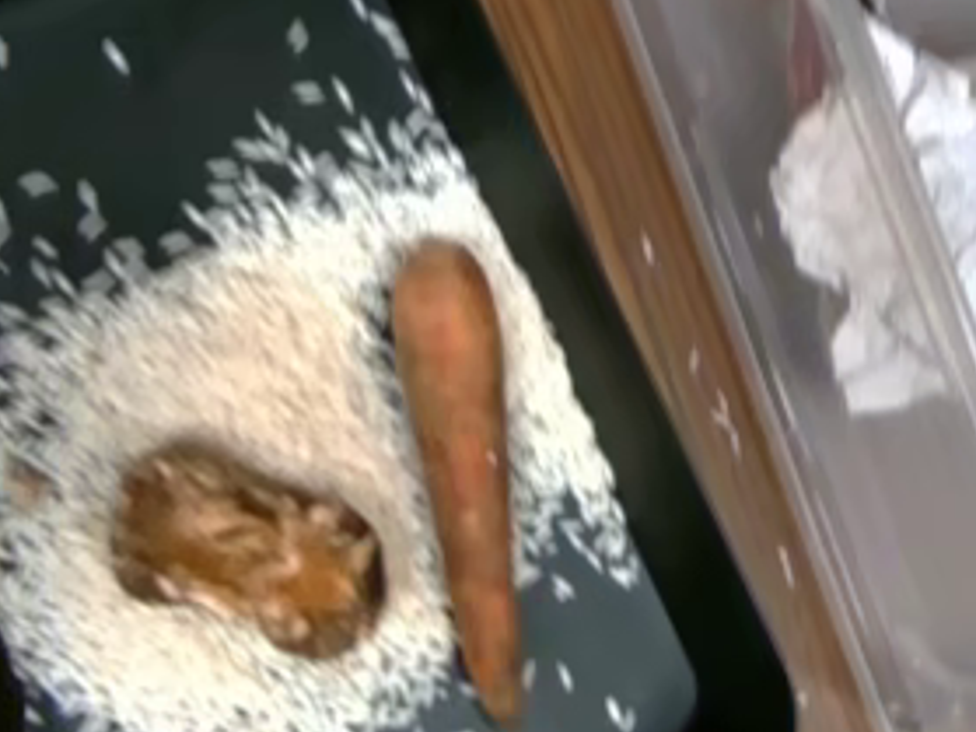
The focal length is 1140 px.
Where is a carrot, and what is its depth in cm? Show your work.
Pixel: (442, 295)
Edge pixels: (433, 238), (502, 724)
Apparent size = sqrt((502 - 433)^2 + (724 - 238)^2) = 491 px
Real size ≈ 12.3 cm
Depth = focal length * real size / apparent size = 1140 * 12.3 / 491 = 28.6 cm
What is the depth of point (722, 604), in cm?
29.4
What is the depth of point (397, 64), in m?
0.310
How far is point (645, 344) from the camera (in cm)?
32.5
